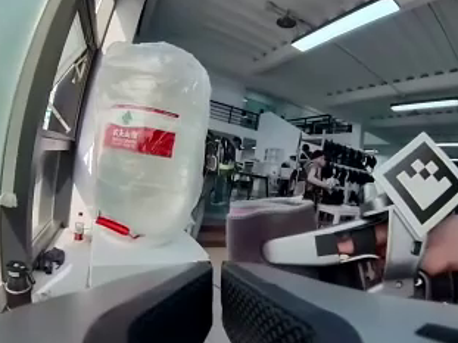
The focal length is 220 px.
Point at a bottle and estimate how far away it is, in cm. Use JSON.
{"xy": [140, 140], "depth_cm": 45.3}
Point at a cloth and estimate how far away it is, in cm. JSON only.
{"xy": [258, 225], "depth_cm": 21.3}
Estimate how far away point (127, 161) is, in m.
0.45
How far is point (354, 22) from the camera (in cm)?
165.6
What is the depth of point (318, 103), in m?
4.17
